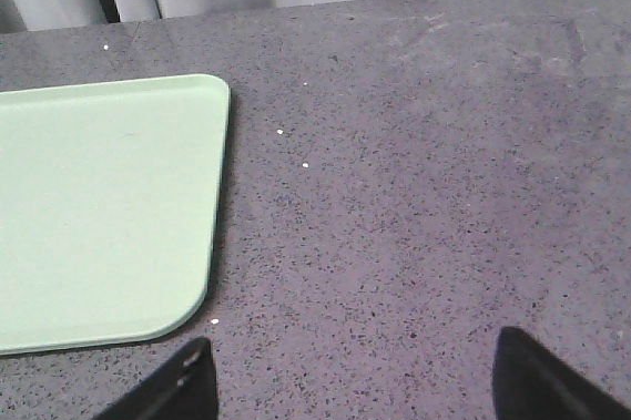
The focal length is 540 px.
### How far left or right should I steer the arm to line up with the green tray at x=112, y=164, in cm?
Left by 18.9 centimeters.

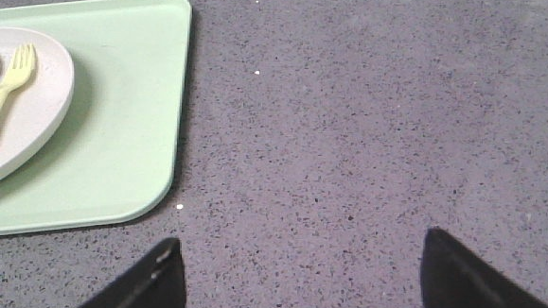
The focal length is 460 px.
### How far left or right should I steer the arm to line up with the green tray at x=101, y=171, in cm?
Left by 15.1 centimeters.

